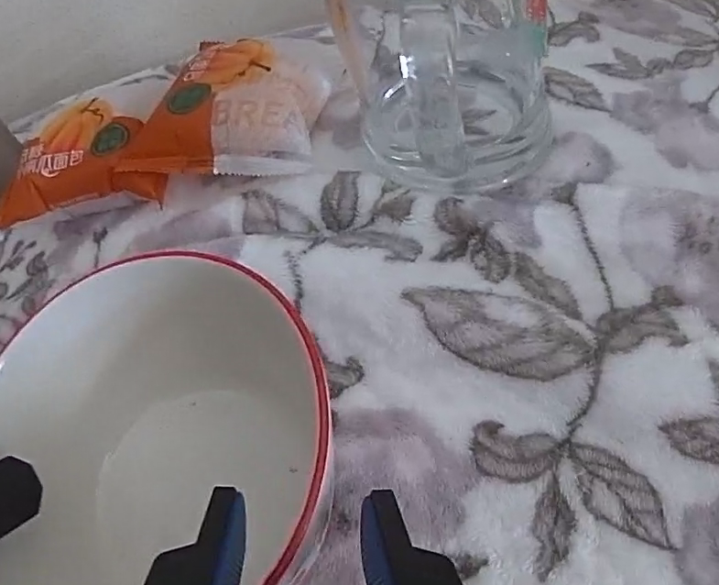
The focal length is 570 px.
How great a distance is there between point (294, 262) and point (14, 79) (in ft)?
1.134

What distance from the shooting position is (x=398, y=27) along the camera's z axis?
0.160m

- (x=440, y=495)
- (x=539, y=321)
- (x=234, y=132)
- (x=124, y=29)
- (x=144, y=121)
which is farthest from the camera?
(x=124, y=29)

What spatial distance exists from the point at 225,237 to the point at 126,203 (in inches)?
2.86

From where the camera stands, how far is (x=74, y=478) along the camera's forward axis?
161mm

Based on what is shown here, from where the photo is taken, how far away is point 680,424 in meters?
0.148

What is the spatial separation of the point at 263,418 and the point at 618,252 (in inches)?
5.41

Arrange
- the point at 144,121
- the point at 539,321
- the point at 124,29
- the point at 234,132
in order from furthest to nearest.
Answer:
the point at 124,29 → the point at 144,121 → the point at 234,132 → the point at 539,321

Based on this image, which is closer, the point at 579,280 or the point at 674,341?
the point at 674,341

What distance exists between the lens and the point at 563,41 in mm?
272

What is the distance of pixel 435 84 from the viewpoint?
171 millimetres

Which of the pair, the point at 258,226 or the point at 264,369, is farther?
the point at 258,226

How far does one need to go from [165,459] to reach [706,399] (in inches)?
6.96

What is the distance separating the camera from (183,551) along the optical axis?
89 millimetres

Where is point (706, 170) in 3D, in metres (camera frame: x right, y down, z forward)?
(0.148, -0.055, 0.202)

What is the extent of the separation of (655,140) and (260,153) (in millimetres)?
172

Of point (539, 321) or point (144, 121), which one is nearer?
point (539, 321)

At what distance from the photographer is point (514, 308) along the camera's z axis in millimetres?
184

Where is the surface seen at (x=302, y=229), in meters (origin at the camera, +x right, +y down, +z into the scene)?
(-0.022, -0.025, 0.222)

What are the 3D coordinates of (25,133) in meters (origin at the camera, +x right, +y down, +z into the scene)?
(-0.244, -0.126, 0.355)

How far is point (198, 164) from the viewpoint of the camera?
0.777 feet

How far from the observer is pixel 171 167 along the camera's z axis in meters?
0.238

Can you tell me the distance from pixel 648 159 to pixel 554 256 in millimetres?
72
